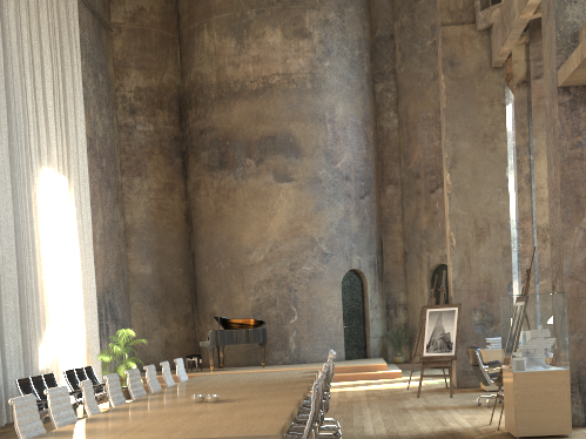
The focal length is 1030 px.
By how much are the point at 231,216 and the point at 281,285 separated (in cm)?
216

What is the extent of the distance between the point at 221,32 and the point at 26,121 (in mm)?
9386

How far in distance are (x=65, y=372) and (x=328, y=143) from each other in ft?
38.0

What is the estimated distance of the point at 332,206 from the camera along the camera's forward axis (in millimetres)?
25980

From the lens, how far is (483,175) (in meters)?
19.0

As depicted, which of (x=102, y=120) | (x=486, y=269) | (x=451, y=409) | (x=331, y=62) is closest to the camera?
(x=451, y=409)

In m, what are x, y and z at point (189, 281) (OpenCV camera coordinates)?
(-2.73, 1.62, 27.32)

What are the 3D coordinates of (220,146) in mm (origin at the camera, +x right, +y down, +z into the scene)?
(-1822, -1784, 26346)

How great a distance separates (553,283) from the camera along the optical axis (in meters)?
12.5

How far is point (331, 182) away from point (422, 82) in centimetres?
337

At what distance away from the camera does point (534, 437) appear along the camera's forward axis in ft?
36.2

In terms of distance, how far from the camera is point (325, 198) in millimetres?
25921

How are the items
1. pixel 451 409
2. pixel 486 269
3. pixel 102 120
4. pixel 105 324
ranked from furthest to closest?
pixel 102 120 > pixel 105 324 > pixel 486 269 > pixel 451 409

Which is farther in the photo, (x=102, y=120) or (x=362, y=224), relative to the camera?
(x=362, y=224)

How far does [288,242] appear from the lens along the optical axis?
25618mm

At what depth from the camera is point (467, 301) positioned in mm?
18834

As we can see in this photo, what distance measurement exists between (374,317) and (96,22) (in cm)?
978

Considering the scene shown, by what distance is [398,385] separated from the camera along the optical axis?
67.1 feet

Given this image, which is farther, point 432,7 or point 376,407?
point 432,7

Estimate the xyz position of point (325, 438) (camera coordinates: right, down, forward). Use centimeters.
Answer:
(36, 234, 1089)

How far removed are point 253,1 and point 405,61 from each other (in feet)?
13.6

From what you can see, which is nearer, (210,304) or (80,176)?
(80,176)

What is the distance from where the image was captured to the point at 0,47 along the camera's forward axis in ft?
56.1
